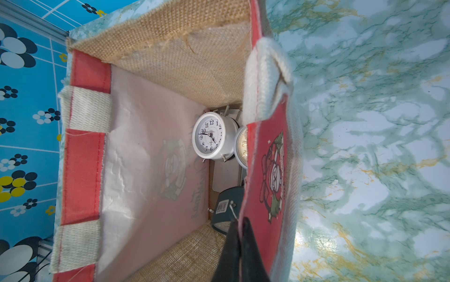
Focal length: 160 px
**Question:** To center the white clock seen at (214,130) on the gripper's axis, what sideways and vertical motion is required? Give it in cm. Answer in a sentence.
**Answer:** To center the white clock seen at (214,130) on the tool axis, the gripper moves 3.5 centimeters to the left and 3.1 centimeters down.

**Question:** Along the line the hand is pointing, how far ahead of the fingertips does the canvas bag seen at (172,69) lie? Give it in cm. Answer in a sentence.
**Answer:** The forward offset of the canvas bag seen at (172,69) from the gripper's fingertips along the gripper's axis is 13.4 centimeters.

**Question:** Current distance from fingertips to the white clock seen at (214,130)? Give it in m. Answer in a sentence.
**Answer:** Right now, the white clock seen at (214,130) is 0.210 meters from the gripper tips.

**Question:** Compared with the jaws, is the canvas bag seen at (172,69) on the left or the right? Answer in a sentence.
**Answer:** To line up with the canvas bag seen at (172,69), the gripper must shift left.

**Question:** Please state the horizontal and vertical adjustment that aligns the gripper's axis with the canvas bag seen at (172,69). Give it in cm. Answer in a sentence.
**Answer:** To line the gripper up with the canvas bag seen at (172,69) in its own frame, it should move 7.2 centimeters to the left and 7.3 centimeters up.

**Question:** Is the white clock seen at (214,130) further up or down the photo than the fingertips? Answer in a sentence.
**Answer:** In the photo, the white clock seen at (214,130) appears further up.

